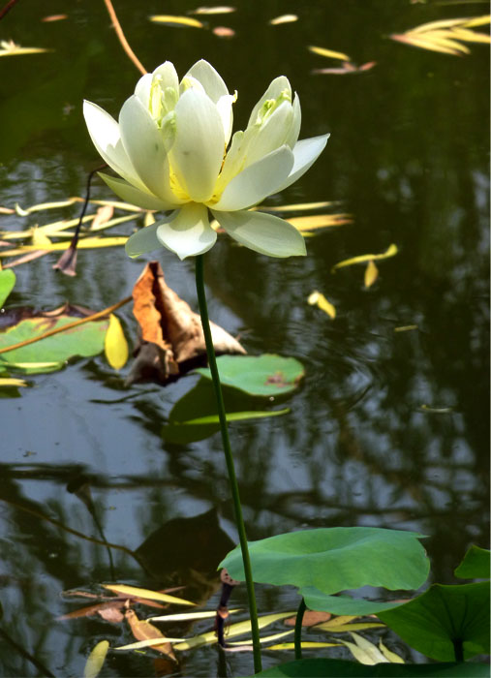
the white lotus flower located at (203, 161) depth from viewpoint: 111 centimetres
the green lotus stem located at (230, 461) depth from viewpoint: 114 centimetres
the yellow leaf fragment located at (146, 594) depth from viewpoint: 141 centimetres
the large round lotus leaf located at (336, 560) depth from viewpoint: 116 centimetres
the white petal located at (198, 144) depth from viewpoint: 111 centimetres
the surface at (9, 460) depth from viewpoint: 167 centimetres
